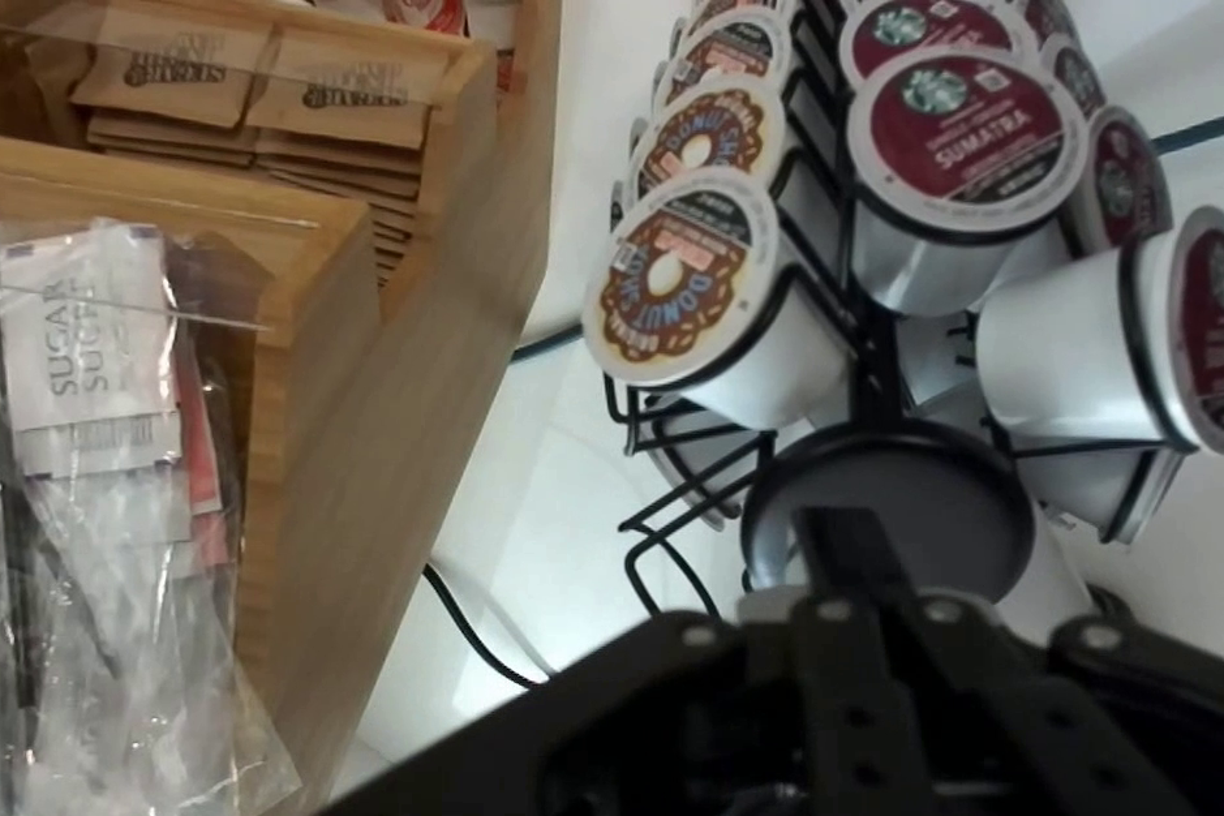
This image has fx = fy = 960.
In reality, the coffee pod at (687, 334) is 4.3 cm wide.
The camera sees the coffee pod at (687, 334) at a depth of 19.7 cm.
